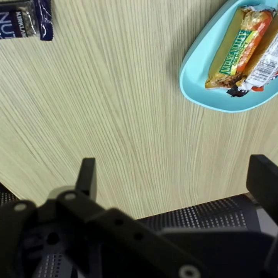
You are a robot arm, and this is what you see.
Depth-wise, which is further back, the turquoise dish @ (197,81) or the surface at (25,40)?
turquoise dish @ (197,81)
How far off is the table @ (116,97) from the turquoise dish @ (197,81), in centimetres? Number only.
13
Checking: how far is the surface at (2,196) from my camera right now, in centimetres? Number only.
87
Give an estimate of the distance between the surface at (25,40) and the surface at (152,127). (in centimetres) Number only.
26
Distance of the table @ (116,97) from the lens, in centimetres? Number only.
43
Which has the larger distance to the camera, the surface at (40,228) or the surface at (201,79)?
surface at (201,79)
